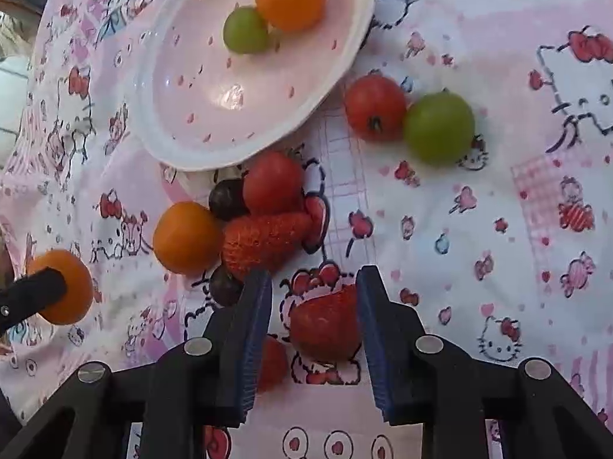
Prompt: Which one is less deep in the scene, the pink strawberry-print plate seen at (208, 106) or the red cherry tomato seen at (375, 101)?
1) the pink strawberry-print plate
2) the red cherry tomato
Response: 2

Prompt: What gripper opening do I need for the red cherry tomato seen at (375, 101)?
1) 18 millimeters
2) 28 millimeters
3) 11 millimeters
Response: 2

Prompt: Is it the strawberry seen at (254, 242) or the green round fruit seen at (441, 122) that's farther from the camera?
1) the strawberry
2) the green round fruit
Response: 1

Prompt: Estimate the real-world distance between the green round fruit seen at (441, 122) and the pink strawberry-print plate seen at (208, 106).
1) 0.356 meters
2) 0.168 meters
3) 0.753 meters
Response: 2

